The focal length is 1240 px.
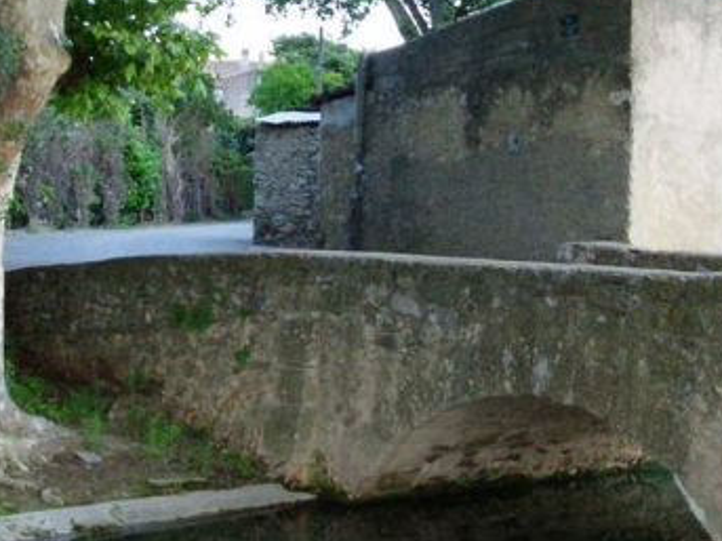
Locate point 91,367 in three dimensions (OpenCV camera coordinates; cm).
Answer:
(-230, 82, 1095)

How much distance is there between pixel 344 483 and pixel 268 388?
3.22 feet

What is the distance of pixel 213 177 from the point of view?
33141 millimetres

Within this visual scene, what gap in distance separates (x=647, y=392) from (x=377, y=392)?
2.64m

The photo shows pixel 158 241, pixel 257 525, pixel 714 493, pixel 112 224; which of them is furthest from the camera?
pixel 112 224

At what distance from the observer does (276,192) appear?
71.7 feet

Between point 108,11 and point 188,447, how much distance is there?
11.1ft

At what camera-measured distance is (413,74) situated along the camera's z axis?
13792 millimetres

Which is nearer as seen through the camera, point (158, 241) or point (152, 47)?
point (152, 47)

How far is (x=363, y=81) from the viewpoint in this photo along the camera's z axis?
15187 millimetres

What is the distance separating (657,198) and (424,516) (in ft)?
11.1

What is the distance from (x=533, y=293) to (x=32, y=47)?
12.2 ft

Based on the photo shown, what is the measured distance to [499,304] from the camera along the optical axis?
7.30 m

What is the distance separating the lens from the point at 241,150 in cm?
3462

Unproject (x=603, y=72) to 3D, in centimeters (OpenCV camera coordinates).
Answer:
(204, -167, 1032)

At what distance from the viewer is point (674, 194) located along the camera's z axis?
10.4 m

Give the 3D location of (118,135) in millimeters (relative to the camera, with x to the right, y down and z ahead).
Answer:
(-5639, -3164, 29529)

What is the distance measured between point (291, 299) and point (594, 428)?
2.47 m

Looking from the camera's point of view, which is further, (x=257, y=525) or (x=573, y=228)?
(x=573, y=228)

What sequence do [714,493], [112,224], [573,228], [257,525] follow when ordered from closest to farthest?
1. [714,493]
2. [257,525]
3. [573,228]
4. [112,224]

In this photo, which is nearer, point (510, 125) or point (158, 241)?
point (510, 125)

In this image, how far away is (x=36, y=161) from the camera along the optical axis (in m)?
28.0

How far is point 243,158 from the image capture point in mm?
33875
